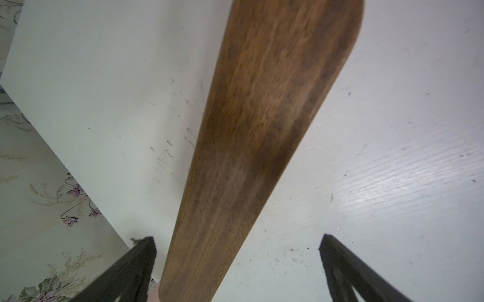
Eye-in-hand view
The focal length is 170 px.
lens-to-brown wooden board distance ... 6.5 centimeters
